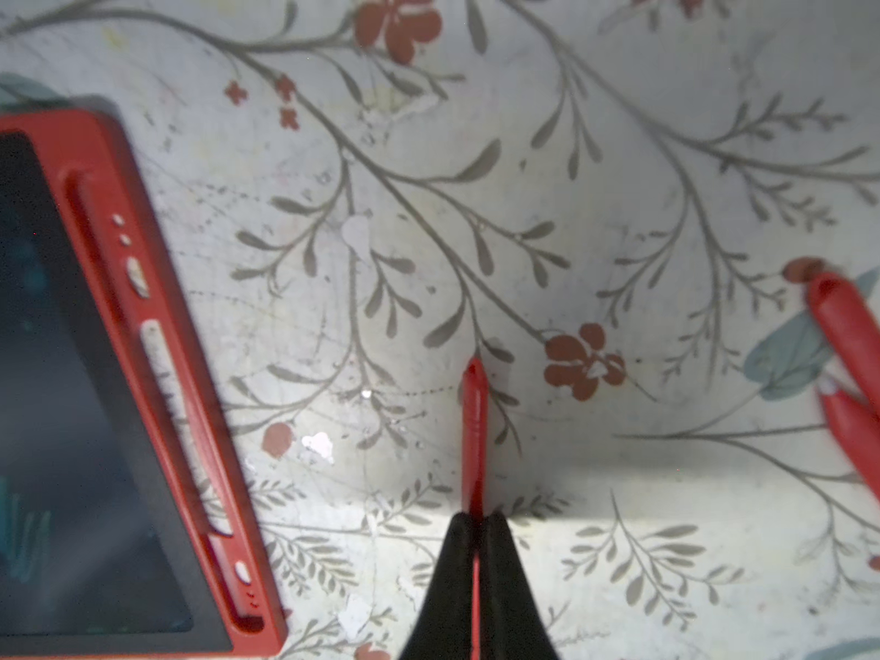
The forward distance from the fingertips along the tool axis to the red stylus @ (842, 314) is 0.008 m.
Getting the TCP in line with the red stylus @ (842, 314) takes 0.075 m to the right and 0.055 m up.
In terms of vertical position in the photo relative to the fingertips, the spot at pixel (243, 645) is further down.
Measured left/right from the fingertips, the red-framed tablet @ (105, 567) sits 0.109 m to the left.
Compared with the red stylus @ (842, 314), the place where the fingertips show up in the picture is lower.
